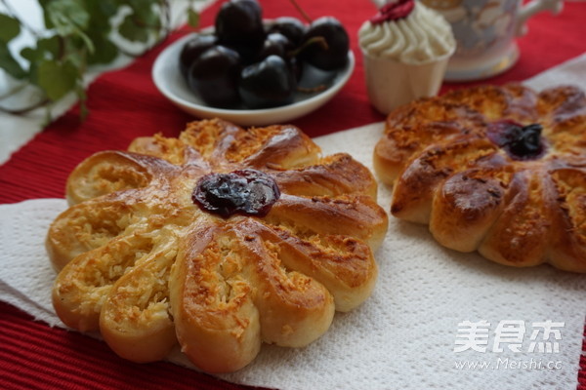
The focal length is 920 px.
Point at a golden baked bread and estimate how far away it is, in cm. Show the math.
Pixel: (214, 246)
Edges: (53, 263), (387, 222)
Span in the image = √((387 − 53)² + (263 − 222)²) = 337 px
Actual span ≈ 13.5 cm
Depth = focal length × actual span / span in the image = 920 × 13.5 / 337 = 36.9 cm
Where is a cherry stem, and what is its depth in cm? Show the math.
Pixel: (308, 44)
Edges: (287, 54), (324, 39)
Span in the image = √((324 − 287)² + (54 − 39)²) = 40 px
Actual span ≈ 2.1 cm
Depth = focal length × actual span / span in the image = 920 × 2.1 / 40 = 48.3 cm
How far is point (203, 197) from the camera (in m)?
0.383
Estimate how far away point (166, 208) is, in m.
0.381
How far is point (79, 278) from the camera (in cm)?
36.1
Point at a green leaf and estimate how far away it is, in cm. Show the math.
Pixel: (57, 78)
Edges: (38, 75), (75, 81)
Span in the image = √((75 − 38)² + (81 − 75)²) = 37 px
Actual span ≈ 2.0 cm
Depth = focal length × actual span / span in the image = 920 × 2.0 / 37 = 49.7 cm
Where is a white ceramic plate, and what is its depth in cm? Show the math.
Pixel: (244, 115)
Edges: (154, 84), (332, 96)
Span in the image = √((332 − 154)² + (96 − 84)²) = 178 px
Actual span ≈ 9.4 cm
Depth = focal length × actual span / span in the image = 920 × 9.4 / 178 = 48.6 cm
